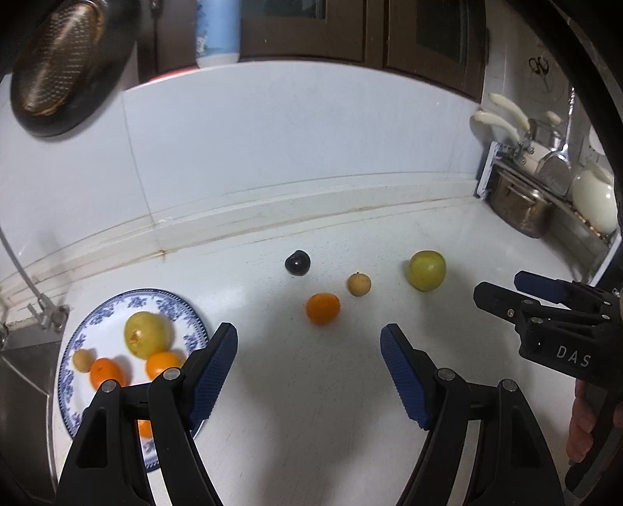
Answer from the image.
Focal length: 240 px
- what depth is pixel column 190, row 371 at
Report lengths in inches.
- 2.9 in.
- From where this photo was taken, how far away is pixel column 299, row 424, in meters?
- 0.163 m.
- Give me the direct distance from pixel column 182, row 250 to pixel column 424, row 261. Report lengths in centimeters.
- 32.9 cm.
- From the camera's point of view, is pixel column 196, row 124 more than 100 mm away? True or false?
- True.
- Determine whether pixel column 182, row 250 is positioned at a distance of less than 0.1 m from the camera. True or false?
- False.
